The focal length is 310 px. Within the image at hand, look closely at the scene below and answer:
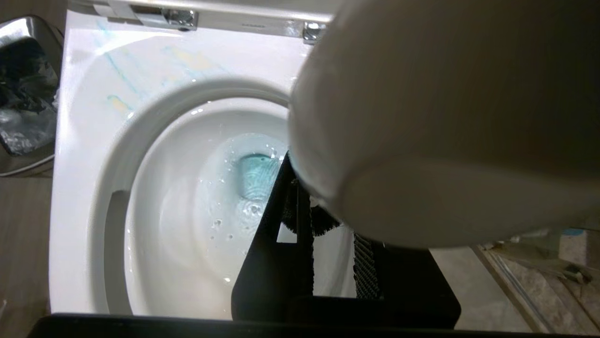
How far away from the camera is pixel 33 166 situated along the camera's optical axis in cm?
44.5

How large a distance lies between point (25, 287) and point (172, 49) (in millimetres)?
690

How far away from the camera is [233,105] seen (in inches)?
15.26

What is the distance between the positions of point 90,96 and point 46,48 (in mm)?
236

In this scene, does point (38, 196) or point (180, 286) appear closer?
point (180, 286)

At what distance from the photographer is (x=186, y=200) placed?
0.446 meters

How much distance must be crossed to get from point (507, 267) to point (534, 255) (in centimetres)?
15.8

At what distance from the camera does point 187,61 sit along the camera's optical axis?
321 mm

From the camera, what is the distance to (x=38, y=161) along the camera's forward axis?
44.4 cm

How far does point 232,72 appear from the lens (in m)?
0.321

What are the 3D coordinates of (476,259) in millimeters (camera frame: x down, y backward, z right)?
(213, -711, 416)

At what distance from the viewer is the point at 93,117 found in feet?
1.062

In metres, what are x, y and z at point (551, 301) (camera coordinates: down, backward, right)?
(0.293, -0.662, 0.556)

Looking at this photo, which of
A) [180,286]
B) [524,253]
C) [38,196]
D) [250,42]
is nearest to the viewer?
[250,42]

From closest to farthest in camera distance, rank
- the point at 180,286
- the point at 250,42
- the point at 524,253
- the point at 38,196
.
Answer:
1. the point at 250,42
2. the point at 180,286
3. the point at 524,253
4. the point at 38,196

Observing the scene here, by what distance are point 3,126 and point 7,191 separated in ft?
0.659

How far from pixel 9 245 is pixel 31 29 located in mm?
434

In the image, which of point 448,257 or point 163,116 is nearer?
point 163,116

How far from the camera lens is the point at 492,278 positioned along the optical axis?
703mm

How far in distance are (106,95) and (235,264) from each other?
0.931 feet

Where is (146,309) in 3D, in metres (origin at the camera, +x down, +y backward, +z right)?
(0.174, -0.374, -0.190)

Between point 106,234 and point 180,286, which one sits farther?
point 180,286

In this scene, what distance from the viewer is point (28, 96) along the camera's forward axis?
1.698 feet
